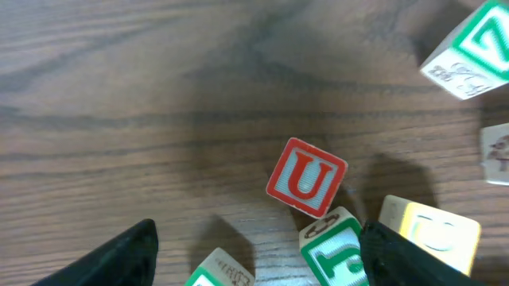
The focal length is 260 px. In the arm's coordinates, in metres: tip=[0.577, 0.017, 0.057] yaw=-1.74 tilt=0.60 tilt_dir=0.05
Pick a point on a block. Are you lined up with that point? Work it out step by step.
Block: at (306, 178)
Going straight down, the gripper lands at: (268, 213)
Gap right in the picture ≈ 0.021 m
Gap up in the picture ≈ 0.021 m
Picture right, in the arm's axes = (cos(yaw), sin(yaw)) = (cos(-1.74), sin(-1.74)) = (-0.168, -0.986)
Picture up, in the arm's axes = (-sin(yaw), cos(yaw)) = (0.986, -0.168)
Move = gap right × picture right + gap up × picture up = 0.021 × (-0.168, -0.986) + 0.021 × (0.986, -0.168) = (0.017, -0.024) m
Goal = tip + move = (0.577, 0.017) + (0.017, -0.024) = (0.594, -0.007) m
Distance to move = √(0.017² + (-0.024)²) = 0.029 m
Lined up (within 0.02 m)? 0.029 ≥ 0.02, so no
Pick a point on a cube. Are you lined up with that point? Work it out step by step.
Cube: at (329, 237)
Going straight down, the gripper lands at: (268, 213)
Gap right in the picture ≈ 0.030 m
Gap up in the picture ≈ -0.006 m
Picture right, in the arm's axes = (cos(yaw), sin(yaw)) = (cos(-1.74), sin(-1.74)) = (-0.168, -0.986)
Picture up, in the arm's axes = (-sin(yaw), cos(yaw)) = (0.986, -0.168)
Move = gap right × picture right + gap up × picture up = 0.030 × (-0.168, -0.986) + (-0.006) × (0.986, -0.168) = (-0.011, -0.029) m
Goal = tip + move = (0.577, 0.017) + (-0.011, -0.029) = (0.566, -0.012) m
Distance to move = √((-0.011)² + (-0.029)²) = 0.031 m
Lined up (within 0.02 m)? 0.031 ≥ 0.02, so no
